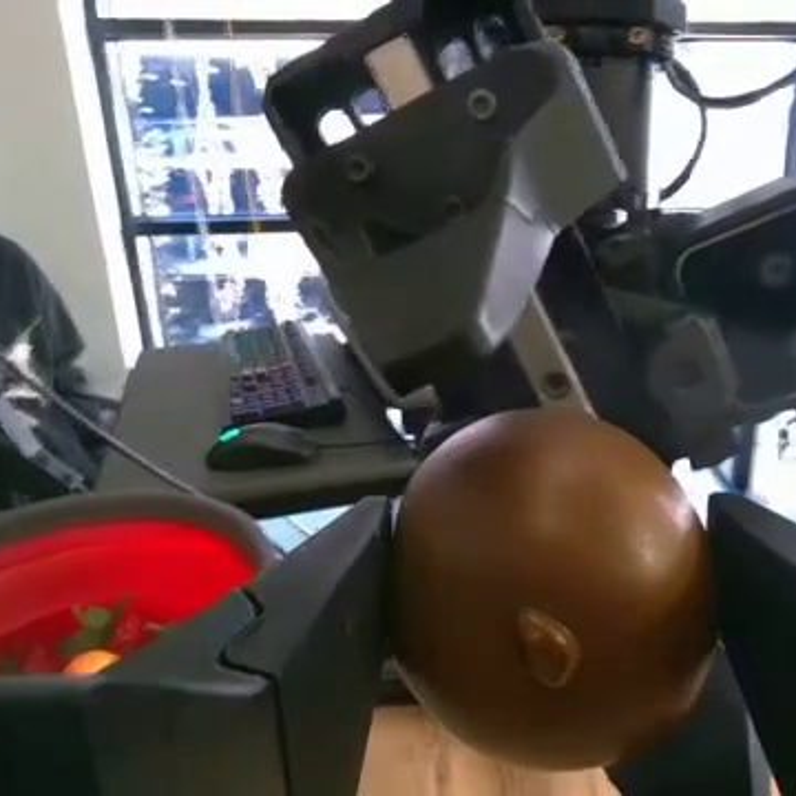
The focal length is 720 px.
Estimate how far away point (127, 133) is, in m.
3.181
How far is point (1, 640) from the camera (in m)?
0.366
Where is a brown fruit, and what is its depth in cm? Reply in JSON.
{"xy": [553, 567], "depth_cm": 8.6}
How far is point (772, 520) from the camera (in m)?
0.093
